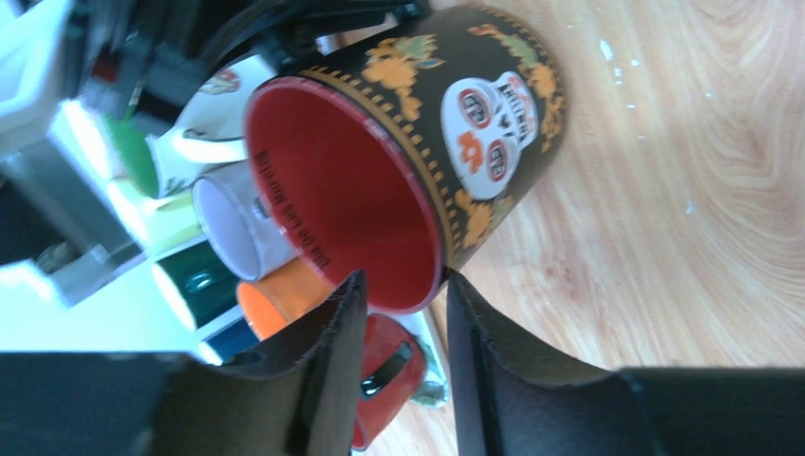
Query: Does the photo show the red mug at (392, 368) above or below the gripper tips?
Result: below
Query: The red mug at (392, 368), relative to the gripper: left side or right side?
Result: left
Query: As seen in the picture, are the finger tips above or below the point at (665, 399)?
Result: above
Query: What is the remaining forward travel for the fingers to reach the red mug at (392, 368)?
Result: approx. 3.7 cm
